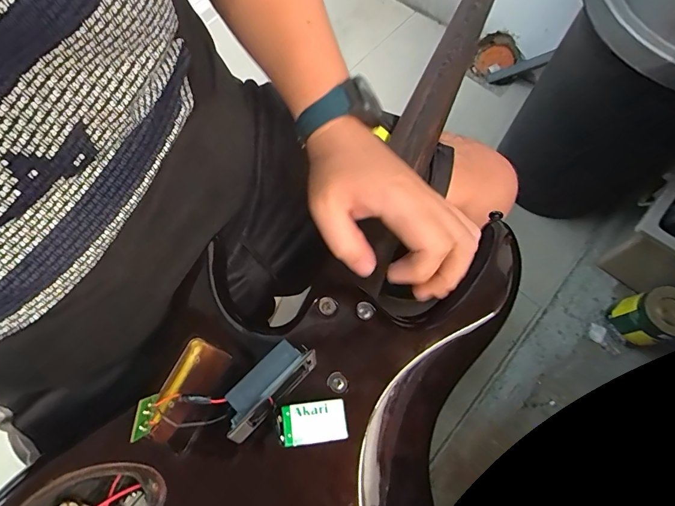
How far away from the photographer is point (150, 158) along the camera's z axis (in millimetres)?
236

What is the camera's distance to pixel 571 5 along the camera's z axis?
0.954 meters

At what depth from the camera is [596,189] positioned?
986mm

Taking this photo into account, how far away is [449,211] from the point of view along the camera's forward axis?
29.1 centimetres

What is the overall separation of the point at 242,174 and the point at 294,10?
14.3 centimetres

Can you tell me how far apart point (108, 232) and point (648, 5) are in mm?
803

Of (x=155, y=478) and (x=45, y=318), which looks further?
(x=155, y=478)

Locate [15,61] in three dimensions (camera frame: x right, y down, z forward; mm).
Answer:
(-139, -83, 158)

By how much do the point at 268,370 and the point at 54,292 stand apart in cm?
14.2

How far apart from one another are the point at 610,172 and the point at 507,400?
0.560m

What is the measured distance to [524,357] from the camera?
0.932 metres

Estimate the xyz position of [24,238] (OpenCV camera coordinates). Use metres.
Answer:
(-0.175, -0.008, 0.204)

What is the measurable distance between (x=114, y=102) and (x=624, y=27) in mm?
741

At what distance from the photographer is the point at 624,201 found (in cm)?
96.6

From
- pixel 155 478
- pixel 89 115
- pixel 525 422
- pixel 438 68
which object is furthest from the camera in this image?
pixel 525 422

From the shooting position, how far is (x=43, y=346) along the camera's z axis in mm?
244

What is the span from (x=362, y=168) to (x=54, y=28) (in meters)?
0.200

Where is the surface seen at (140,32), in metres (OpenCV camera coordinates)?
(-0.102, -0.114, 0.194)

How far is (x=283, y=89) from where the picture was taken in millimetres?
360

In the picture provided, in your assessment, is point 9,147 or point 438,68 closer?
point 9,147

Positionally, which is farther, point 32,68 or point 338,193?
point 338,193

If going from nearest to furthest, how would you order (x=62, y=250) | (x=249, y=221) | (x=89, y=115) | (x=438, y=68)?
(x=89, y=115) < (x=62, y=250) < (x=249, y=221) < (x=438, y=68)

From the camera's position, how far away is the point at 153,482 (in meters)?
0.252
